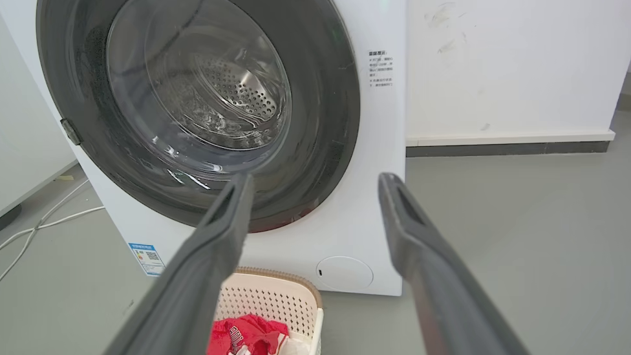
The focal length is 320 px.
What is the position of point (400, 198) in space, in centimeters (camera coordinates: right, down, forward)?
(2.6, 0.6, 9.8)

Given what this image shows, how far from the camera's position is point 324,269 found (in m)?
0.66

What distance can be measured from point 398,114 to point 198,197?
1.208ft

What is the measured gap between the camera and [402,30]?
37.8 centimetres

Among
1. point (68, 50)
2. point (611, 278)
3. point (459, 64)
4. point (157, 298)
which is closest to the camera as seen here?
point (157, 298)

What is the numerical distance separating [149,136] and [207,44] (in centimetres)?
20.7

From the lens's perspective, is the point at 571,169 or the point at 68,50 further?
the point at 571,169

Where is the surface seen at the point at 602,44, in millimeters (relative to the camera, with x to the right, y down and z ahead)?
(792, -365, 852)

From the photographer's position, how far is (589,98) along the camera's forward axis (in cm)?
93.7

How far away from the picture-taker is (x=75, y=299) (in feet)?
2.66

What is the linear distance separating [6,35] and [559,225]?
71.49 inches

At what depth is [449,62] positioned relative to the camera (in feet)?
3.10

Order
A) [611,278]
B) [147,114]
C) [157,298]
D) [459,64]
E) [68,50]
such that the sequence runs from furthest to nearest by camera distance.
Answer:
1. [459,64]
2. [611,278]
3. [147,114]
4. [68,50]
5. [157,298]

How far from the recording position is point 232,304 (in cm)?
66.5

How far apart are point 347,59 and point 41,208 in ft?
4.63

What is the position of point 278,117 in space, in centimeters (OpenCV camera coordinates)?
(-6.4, -10.3, 53.7)

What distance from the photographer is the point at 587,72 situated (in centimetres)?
89.8

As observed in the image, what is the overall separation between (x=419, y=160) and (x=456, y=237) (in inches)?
14.59

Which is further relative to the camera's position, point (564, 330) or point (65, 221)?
point (65, 221)

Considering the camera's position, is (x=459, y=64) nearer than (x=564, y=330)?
No

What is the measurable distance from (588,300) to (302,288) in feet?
1.88

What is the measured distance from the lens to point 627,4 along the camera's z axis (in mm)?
788

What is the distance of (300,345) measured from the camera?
24.13 inches
